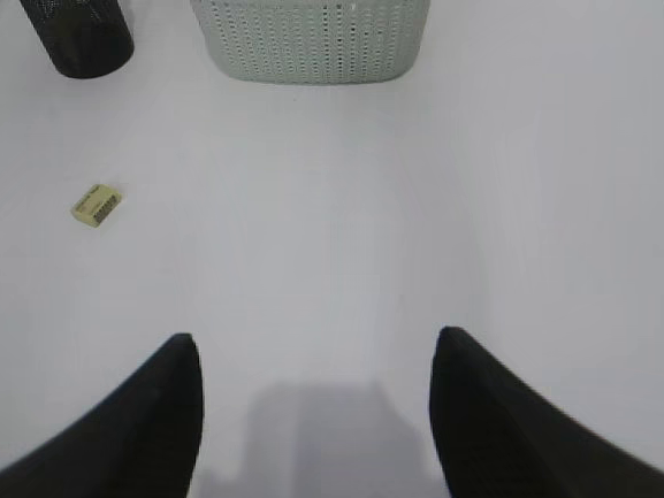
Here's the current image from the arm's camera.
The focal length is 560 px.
Would turning the camera to the right make the yellow eraser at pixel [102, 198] drift toward the edge of the frame? Answer: Yes
If we cropped this photo down to only its right half, would the yellow eraser still be in it? Answer: No
